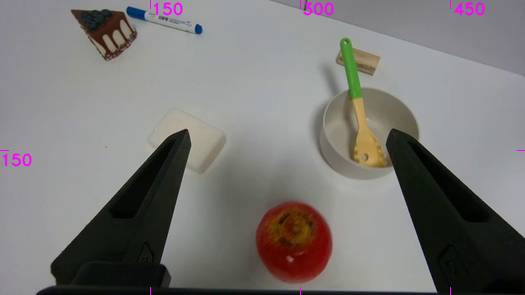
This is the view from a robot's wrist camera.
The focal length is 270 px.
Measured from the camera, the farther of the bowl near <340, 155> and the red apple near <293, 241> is the bowl.
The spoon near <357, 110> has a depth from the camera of 34.8 cm.
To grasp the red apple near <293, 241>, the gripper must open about 7.1 cm.
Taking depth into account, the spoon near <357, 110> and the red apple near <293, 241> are 19.5 cm apart.
